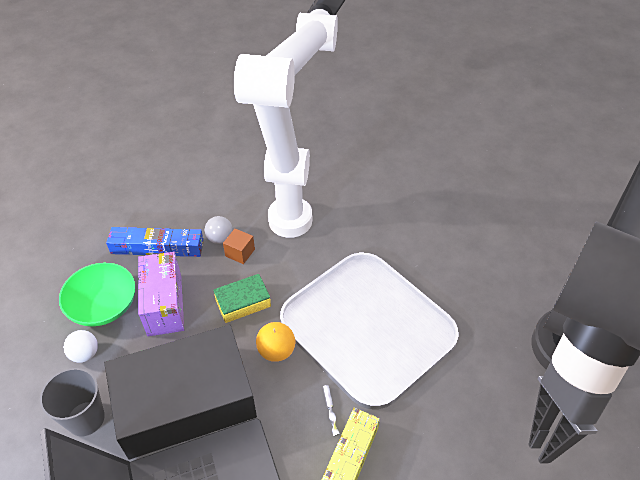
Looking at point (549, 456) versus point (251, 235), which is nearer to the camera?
point (549, 456)

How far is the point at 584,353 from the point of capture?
679 millimetres

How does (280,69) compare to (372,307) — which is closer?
(280,69)

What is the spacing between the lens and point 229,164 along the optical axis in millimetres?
1484

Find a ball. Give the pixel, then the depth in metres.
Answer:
(218, 229), 1.291 metres

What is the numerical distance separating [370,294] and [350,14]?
1.00 m

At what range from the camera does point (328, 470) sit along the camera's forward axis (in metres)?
0.99

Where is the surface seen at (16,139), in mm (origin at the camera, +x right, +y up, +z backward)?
(-727, 241, -1541)

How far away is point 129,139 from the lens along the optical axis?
154.0 cm

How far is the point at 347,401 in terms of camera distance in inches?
43.61

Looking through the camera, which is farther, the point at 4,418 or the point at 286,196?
the point at 286,196

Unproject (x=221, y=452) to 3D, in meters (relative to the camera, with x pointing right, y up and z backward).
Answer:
(-0.159, -0.343, -1.039)

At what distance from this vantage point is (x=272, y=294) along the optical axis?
1.25 metres

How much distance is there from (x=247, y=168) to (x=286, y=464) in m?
0.69

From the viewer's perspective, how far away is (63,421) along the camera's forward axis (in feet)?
3.27

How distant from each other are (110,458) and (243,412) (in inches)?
8.43

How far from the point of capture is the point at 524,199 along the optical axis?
1.41 metres

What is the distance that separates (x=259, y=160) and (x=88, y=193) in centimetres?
38.7

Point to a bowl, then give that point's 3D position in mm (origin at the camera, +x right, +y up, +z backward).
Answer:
(97,294), at (-431, -106, -1247)
